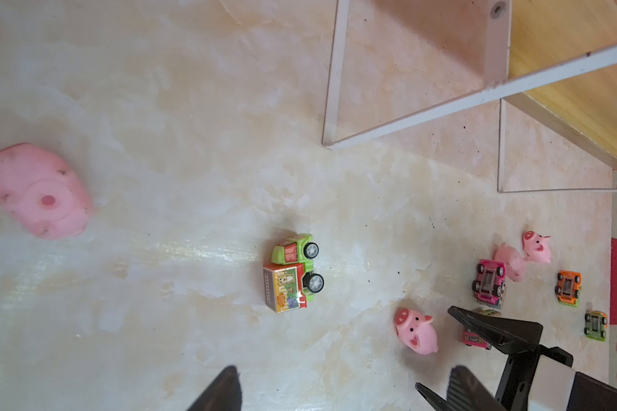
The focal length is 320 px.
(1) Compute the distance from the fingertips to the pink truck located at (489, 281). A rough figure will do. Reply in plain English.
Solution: 342 mm in a straight line.
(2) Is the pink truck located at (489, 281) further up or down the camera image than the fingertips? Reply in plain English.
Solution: The pink truck located at (489, 281) is further up in the camera image.
